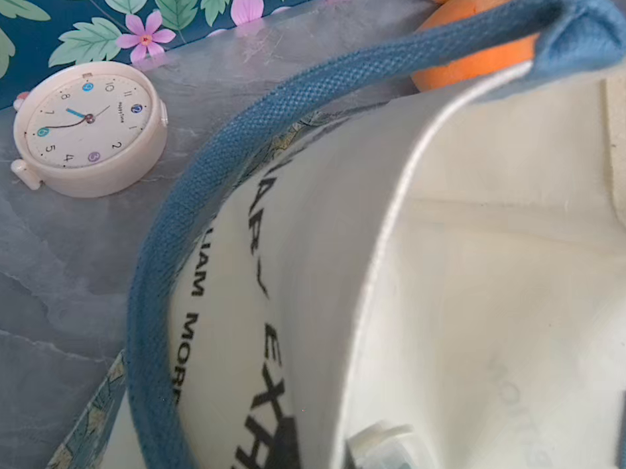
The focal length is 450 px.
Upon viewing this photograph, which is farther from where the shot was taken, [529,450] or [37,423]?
[37,423]

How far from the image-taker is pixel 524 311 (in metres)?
0.242

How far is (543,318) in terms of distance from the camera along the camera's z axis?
240 millimetres

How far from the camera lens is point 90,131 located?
0.391 meters

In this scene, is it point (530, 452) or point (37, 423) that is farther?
point (37, 423)

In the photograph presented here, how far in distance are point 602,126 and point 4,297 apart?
41.3 centimetres

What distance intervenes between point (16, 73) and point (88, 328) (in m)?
0.268

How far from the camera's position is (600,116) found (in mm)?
167

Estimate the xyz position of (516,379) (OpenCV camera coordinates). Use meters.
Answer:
(0.109, 0.071, 0.245)

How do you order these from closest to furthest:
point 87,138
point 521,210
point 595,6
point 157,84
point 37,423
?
point 595,6, point 521,210, point 37,423, point 87,138, point 157,84

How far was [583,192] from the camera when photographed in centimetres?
19.8

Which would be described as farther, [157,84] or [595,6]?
[157,84]

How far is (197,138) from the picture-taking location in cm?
43.1

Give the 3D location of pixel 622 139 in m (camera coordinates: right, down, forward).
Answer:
(0.122, -0.036, 0.172)

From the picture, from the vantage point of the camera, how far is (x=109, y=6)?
0.431 metres

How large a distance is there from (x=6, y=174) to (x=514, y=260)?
43.5 centimetres

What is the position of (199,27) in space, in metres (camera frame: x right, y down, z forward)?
(-0.130, -0.224, 0.492)

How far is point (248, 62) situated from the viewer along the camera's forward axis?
0.480m

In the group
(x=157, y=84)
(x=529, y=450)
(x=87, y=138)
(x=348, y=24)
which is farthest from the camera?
(x=348, y=24)

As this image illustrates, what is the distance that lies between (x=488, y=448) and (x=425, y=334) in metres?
0.064

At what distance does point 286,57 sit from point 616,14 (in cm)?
42.3

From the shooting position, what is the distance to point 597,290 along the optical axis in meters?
0.231

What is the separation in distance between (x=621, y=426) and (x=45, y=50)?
538 mm
